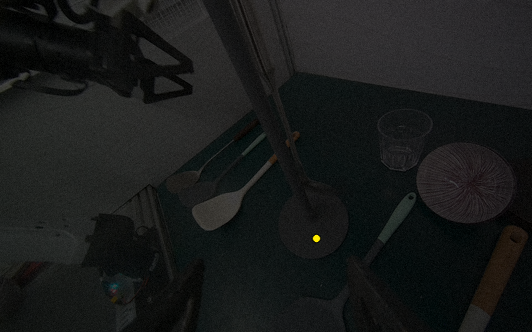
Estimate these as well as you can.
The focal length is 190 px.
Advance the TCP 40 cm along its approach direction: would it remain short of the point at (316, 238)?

No.

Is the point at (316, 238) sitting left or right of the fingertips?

Right.

